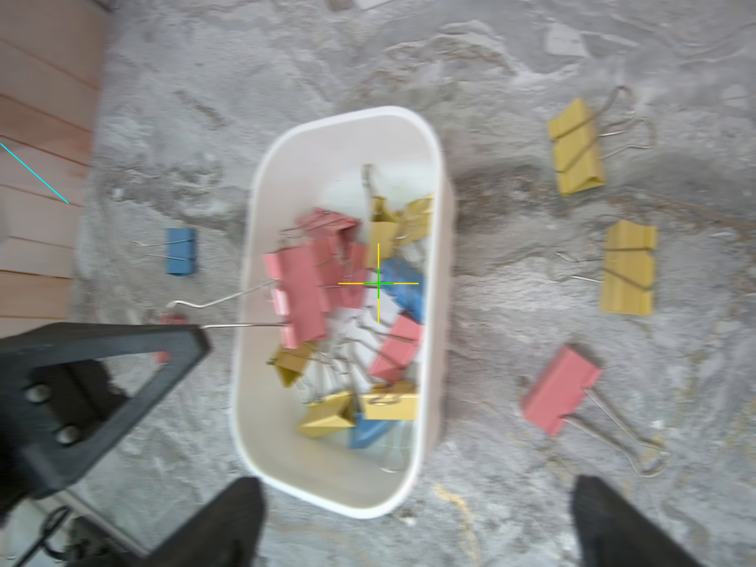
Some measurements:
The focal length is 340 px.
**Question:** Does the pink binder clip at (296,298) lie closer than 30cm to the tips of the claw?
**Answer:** yes

